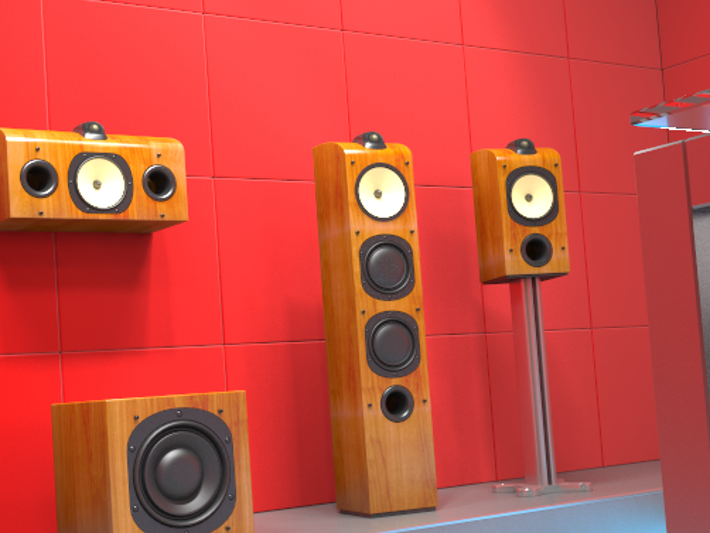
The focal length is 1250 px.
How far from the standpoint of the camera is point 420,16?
426 cm

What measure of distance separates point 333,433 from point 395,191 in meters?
0.70

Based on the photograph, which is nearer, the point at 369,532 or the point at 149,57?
the point at 369,532

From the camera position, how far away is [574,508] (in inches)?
131

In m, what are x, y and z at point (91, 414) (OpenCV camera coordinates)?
(-0.61, 0.34, 2.89)

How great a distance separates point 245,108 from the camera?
383cm

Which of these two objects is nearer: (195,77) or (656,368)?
(656,368)

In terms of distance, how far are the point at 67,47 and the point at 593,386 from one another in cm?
219

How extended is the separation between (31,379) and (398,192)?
3.64ft

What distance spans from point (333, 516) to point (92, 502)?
2.55ft

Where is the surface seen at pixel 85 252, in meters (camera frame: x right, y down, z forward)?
(-0.75, -0.04, 3.49)

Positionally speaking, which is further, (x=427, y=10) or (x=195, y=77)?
(x=427, y=10)

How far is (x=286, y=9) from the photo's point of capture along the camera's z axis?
396cm

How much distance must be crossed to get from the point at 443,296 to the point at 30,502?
60.2 inches

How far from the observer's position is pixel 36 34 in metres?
3.49

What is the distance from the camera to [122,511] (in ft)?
9.22

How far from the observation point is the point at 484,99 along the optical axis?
4377mm

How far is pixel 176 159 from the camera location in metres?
3.42

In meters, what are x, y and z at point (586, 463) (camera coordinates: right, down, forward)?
(0.82, 0.70, 4.44)

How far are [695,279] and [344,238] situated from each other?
2983 millimetres

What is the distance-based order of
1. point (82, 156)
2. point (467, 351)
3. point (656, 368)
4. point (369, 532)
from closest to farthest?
1. point (656, 368)
2. point (369, 532)
3. point (82, 156)
4. point (467, 351)

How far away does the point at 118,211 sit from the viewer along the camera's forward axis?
331 centimetres

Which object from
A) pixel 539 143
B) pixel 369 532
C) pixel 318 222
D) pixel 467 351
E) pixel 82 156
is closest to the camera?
pixel 369 532
